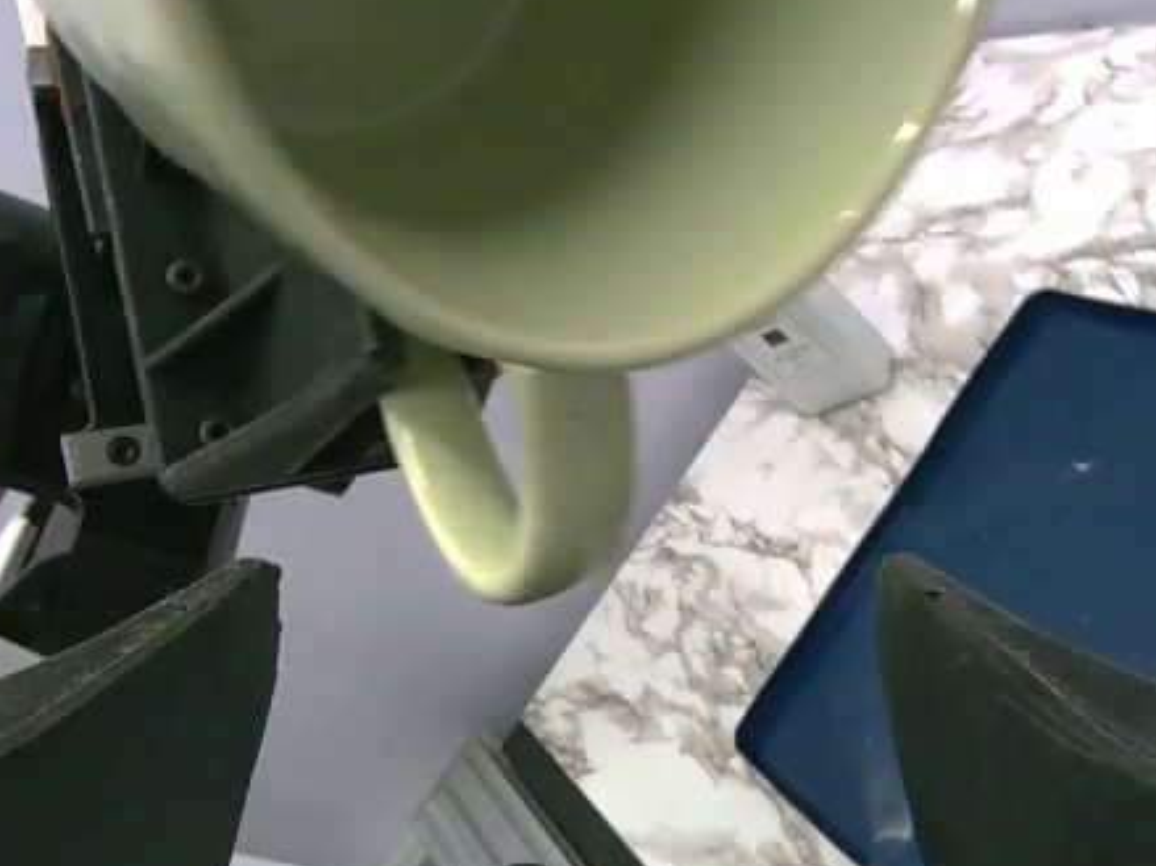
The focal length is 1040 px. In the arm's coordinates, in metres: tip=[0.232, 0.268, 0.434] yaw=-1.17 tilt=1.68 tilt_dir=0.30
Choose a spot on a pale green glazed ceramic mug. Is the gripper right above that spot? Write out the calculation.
Pale green glazed ceramic mug: pixel (570, 80)
Where the gripper would land: (573, 584)
Error right in the image: about 0.039 m
Error up in the image: about 0.039 m
Image right, in the arm's axes = (cos(yaw), sin(yaw)) = (cos(-1.17), sin(-1.17)) = (0.390, -0.921)
Image up, in the arm's axes = (-sin(yaw), cos(yaw)) = (0.921, 0.390)
Move = error right * image right + error up * image up = 0.039 * (0.390, -0.921) + 0.039 * (0.921, 0.390) = (0.051, -0.021) m
Goal = tip + move = (0.232, 0.268) + (0.051, -0.021) = (0.283, 0.247) m
Length of the move = sqrt(0.051^2 + (-0.021)^2) = 0.055 m
Lined up (within 0.02 m)? 0.055 >= 0.02, so no
